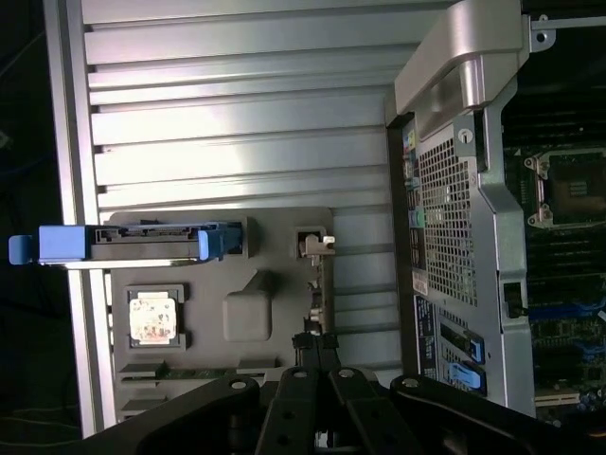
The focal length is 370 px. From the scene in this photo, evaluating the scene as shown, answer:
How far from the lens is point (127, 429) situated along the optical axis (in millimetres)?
80

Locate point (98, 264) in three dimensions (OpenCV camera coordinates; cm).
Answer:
(-12.0, 1.9, 21.8)

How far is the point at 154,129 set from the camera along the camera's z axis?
0.369 m

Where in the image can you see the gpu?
[318,284]

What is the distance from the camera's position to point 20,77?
119.9 centimetres

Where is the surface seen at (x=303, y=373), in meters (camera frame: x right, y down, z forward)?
(0.000, 0.041, 0.108)

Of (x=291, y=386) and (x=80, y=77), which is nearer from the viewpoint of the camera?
(x=291, y=386)

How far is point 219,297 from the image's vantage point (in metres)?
0.368

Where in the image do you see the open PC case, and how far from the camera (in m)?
(444, 208), 0.271 m

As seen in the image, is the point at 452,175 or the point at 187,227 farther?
the point at 452,175

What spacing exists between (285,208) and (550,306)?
0.274m

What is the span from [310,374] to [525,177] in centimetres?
33.9

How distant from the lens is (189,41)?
0.366 metres

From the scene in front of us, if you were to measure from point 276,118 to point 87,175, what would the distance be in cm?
19.7

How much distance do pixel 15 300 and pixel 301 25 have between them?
1.312 m

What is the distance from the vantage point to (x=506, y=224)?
204 millimetres

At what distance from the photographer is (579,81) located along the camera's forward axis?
0.334 m

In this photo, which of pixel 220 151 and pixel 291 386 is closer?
pixel 291 386

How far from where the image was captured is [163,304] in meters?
0.351
